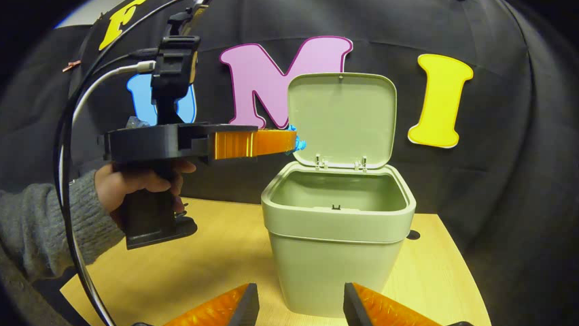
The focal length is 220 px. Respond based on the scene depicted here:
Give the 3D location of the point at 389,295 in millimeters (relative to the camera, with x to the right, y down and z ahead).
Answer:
(218, 316, 353)

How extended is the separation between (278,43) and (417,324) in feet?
2.037

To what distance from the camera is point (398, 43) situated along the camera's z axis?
0.413 meters

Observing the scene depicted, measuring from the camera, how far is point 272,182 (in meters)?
0.323

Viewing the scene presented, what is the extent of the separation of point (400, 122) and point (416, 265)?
1.391 feet

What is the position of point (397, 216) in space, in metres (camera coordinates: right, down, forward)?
(0.120, 0.065, 0.216)

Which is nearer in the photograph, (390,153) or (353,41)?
(390,153)

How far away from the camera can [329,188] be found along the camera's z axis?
44.2 centimetres

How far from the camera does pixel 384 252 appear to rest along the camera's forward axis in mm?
233

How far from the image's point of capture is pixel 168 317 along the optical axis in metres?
0.293

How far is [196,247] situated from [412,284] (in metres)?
0.601

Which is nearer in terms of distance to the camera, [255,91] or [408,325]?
[408,325]

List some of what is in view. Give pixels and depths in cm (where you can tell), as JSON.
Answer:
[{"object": "grey sleeve", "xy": [43, 222]}, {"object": "garbage bin", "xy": [338, 250], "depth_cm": 24.8}, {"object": "wooden desk", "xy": [185, 270], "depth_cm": 46.0}]

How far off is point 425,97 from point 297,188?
413 mm

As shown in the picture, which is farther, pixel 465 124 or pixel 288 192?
pixel 465 124

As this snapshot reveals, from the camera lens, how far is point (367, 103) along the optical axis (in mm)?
348

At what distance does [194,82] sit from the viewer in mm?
574

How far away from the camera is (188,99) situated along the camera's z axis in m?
0.596
